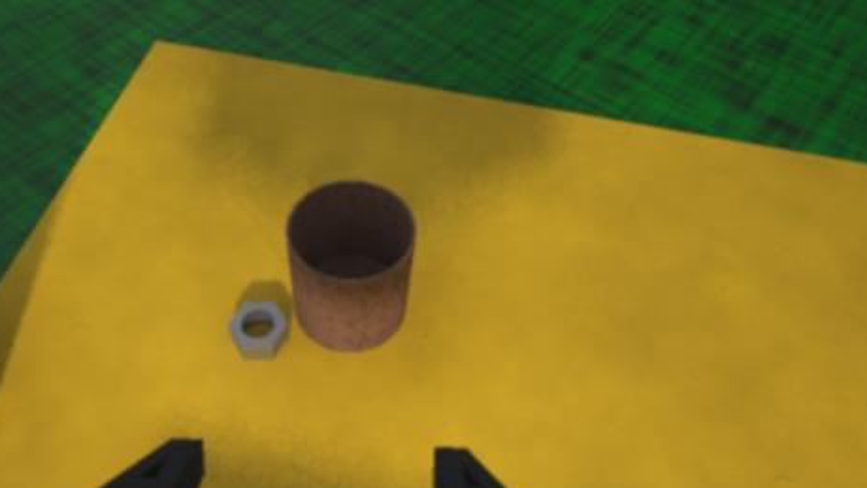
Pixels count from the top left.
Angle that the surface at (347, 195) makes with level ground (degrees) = 89
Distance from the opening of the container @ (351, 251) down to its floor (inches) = 1.5
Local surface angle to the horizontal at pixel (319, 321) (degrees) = 89
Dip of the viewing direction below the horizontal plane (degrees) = 52
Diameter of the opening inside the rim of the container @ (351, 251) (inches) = 1.4
